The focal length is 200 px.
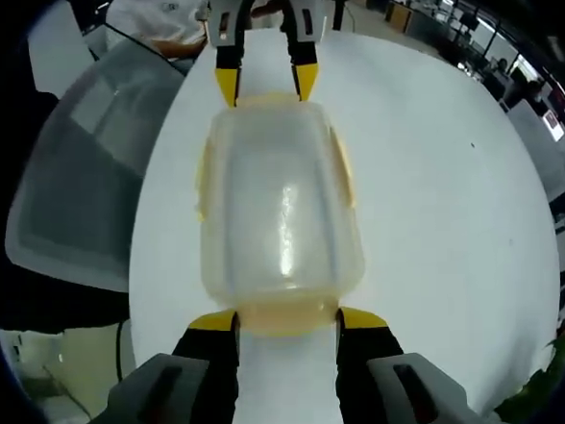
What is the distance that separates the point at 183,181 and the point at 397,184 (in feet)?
0.886

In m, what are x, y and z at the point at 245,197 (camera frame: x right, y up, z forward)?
(-0.032, 0.012, 0.175)

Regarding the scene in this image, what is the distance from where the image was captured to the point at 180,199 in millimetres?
224

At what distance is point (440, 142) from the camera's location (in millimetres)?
260

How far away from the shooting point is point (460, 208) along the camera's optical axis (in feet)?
0.705

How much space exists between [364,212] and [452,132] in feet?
0.969

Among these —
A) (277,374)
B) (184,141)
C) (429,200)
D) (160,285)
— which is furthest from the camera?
(184,141)

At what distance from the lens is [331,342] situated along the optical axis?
166 millimetres

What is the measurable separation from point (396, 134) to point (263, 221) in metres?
0.246

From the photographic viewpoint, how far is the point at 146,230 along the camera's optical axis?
0.693ft

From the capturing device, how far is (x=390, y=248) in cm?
19.9

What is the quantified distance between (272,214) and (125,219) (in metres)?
0.218

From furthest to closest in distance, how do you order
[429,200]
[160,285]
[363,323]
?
1. [429,200]
2. [160,285]
3. [363,323]

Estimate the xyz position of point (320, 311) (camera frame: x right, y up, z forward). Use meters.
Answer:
(0.024, -0.064, 0.119)

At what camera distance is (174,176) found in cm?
23.6

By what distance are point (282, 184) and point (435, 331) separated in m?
0.246

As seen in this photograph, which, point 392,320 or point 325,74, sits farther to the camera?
point 325,74

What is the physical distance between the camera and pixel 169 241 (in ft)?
0.675

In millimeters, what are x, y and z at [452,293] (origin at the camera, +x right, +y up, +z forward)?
(212, -102, 173)

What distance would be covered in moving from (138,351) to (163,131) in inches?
12.53

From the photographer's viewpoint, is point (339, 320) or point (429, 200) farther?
point (429, 200)

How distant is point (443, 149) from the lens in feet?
0.835

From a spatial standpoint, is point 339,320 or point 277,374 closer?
point 339,320
